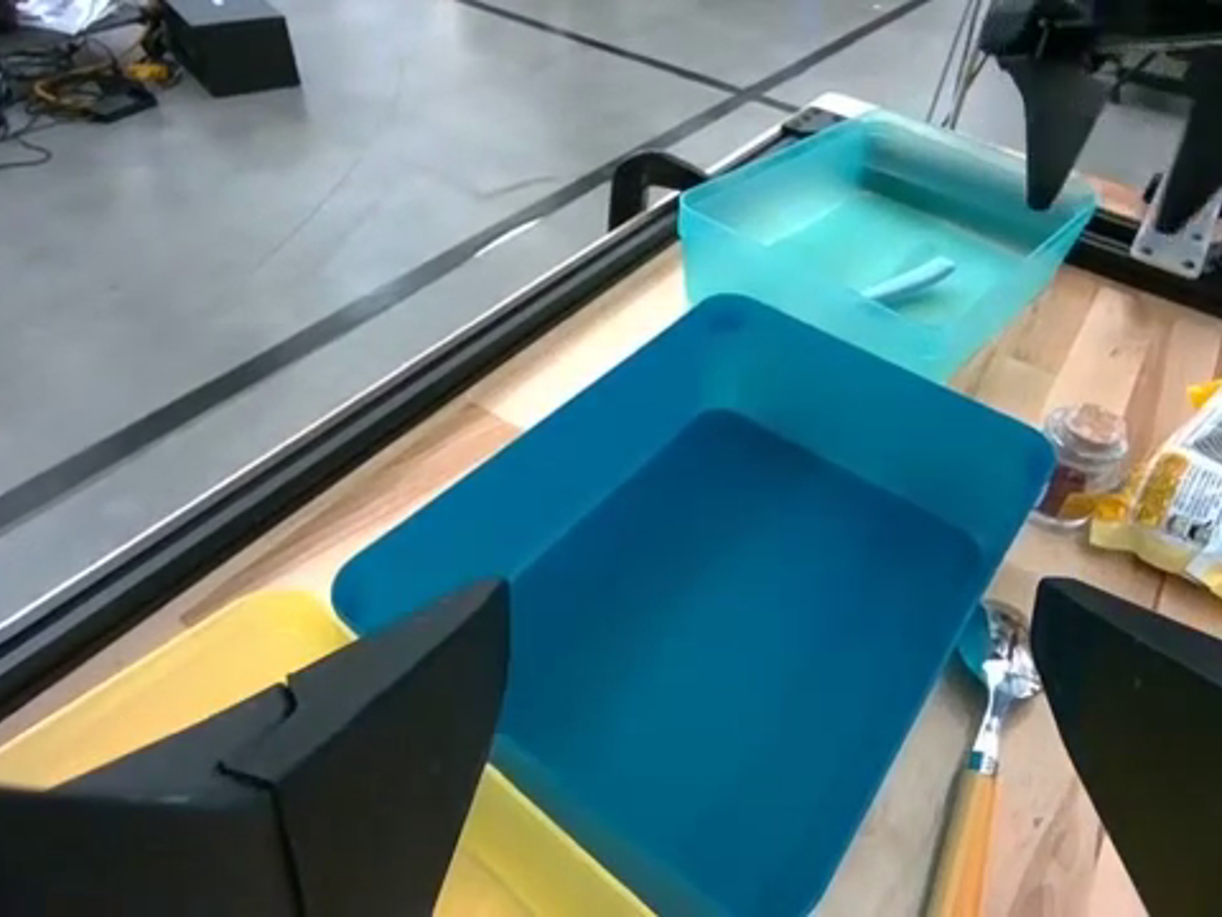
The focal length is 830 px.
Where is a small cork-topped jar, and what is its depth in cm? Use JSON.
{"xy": [1085, 429], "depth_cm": 39.3}
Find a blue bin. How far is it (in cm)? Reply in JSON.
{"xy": [744, 523], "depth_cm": 40.4}
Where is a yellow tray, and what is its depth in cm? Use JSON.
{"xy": [520, 869], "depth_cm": 25.5}
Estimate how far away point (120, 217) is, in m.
2.227
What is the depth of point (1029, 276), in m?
0.526
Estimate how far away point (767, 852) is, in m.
0.292
